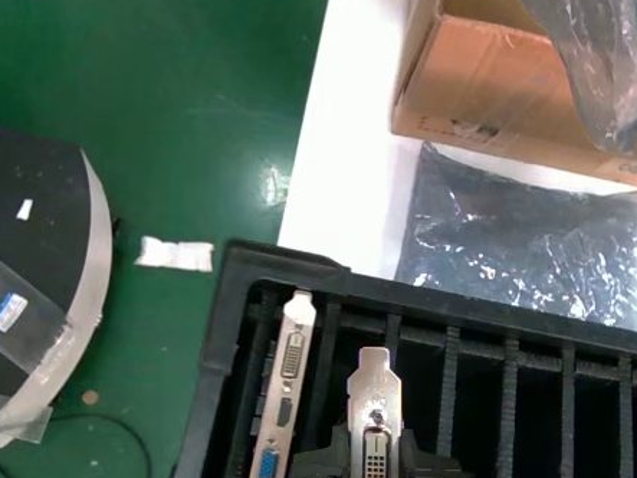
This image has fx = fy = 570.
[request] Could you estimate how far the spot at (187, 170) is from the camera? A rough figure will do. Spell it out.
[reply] One hundred twenty-six centimetres
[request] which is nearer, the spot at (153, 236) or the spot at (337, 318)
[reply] The spot at (337, 318)
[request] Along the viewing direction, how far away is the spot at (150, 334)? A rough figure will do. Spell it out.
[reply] One hundred thirteen centimetres
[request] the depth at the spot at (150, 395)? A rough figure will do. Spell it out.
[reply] One hundred nine centimetres
